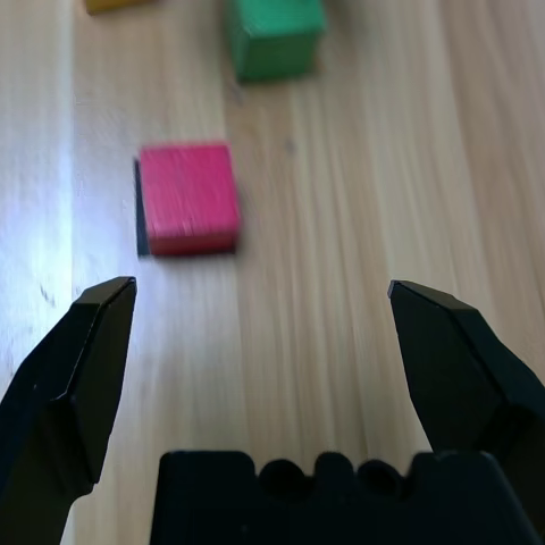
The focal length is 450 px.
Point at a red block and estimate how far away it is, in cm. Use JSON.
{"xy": [189, 196], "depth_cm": 19.5}
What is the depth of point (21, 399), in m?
0.08
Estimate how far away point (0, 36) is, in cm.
24.1
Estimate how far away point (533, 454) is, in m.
0.08
